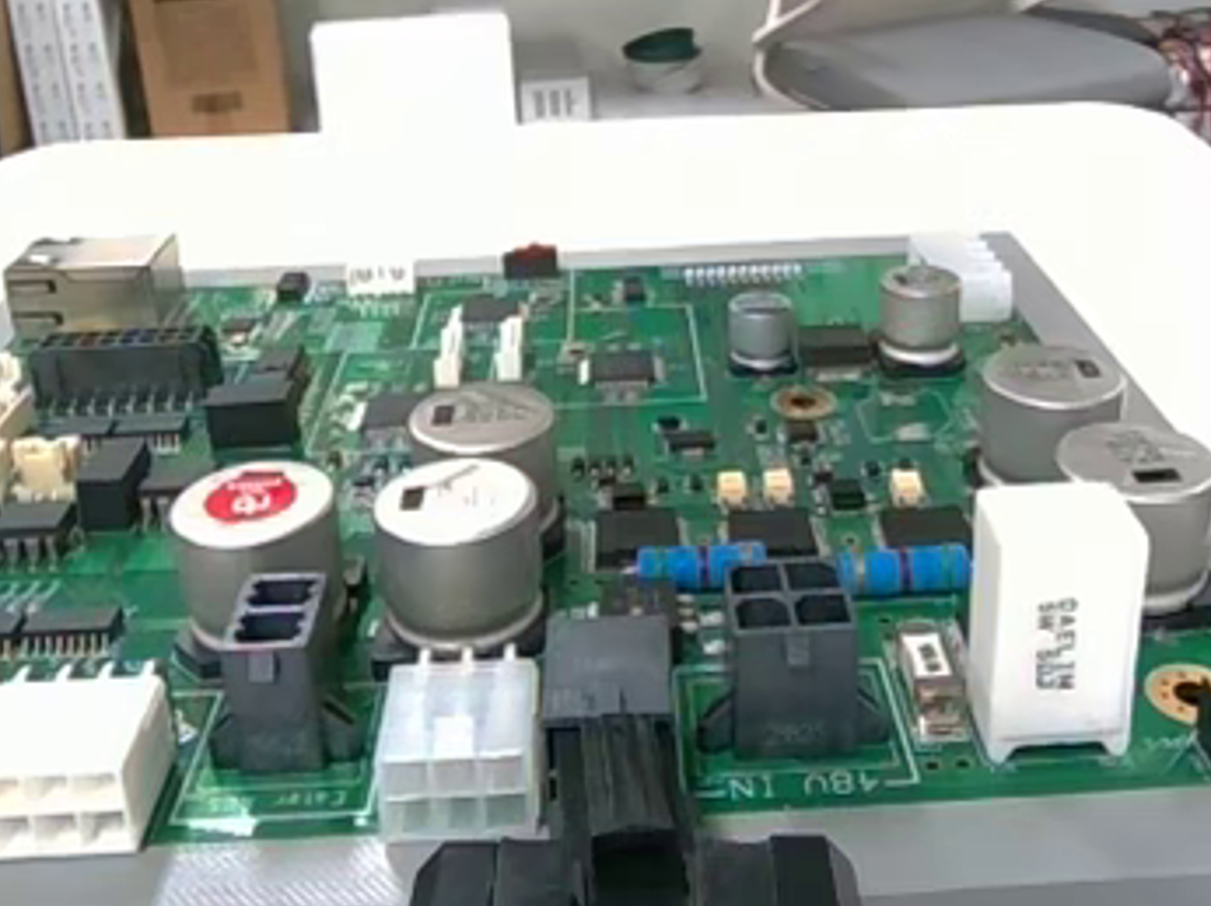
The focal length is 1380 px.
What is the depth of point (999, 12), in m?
2.254
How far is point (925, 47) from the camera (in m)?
2.065
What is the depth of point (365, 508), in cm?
18.4
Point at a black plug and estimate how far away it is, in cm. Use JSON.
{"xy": [614, 708], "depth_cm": 12.7}
